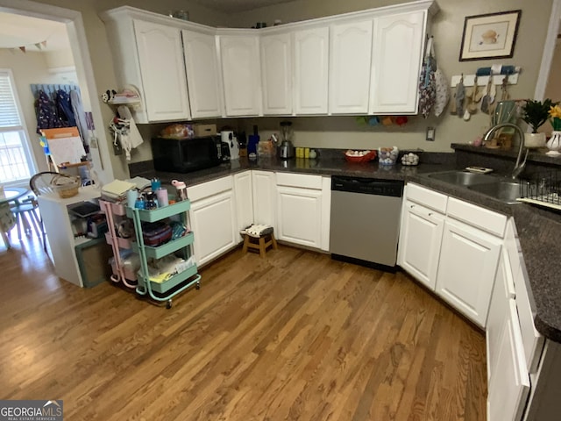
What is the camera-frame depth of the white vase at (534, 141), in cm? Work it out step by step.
Opposite edges: (524, 140), (546, 140)
Real size parallel to the image plane ≈ 15.1 cm
Size in the image = 546 − 524 = 22 px
Focal length ≈ 310 px
Depth = focal length × real size ÷ size in the image = 310 × 15.1 ÷ 22 = 212.8 cm
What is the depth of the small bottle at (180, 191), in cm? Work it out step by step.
Opposite edges: (175, 179), (184, 200)
Real size parallel to the image plane ≈ 18.0 cm
Size in the image = √((184 − 175)² + (200 − 179)²) = 23 px
Depth = focal length × real size ÷ size in the image = 310 × 18.0 ÷ 23 = 242.6 cm
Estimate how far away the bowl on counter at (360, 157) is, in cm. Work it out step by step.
Opposite edges: (344, 156), (376, 156)
Real size parallel to the image plane ≈ 31.5 cm
Size in the image = 376 − 344 = 32 px
Depth = focal length × real size ÷ size in the image = 310 × 31.5 ÷ 32 = 305.2 cm
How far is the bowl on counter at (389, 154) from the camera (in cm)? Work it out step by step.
Opposite edges: (377, 153), (399, 153)
Real size parallel to the image plane ≈ 20.3 cm
Size in the image = 399 − 377 = 22 px
Depth = focal length × real size ÷ size in the image = 310 × 20.3 ÷ 22 = 286.0 cm
